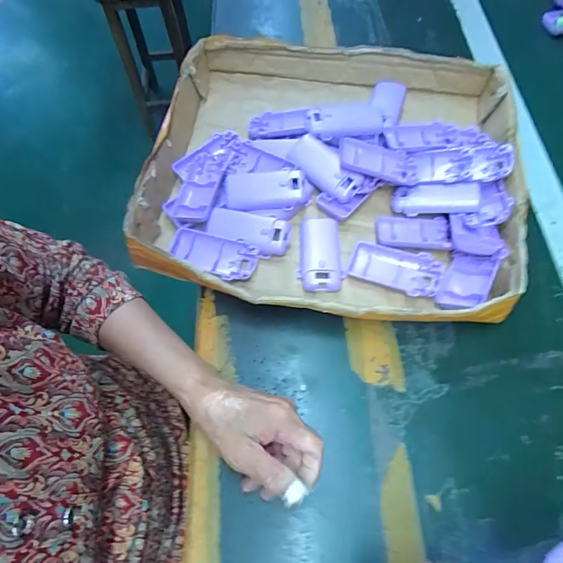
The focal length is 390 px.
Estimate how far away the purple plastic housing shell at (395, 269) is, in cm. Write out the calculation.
Endpoints: (353, 251), (439, 281)
Physical size ≈ 9.7 cm
Apparent size = √((439 − 353)² + (281 − 251)²) = 91 px
Distance = focal length × physical size / apparent size = 390 × 9.7 / 91 = 41.6 cm
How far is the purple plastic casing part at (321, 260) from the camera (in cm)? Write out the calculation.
Endpoints: (321, 218), (321, 291)
Physical size ≈ 8.0 cm
Apparent size = 291 − 218 = 73 px
Distance = focal length × physical size / apparent size = 390 × 8.0 / 73 = 42.7 cm
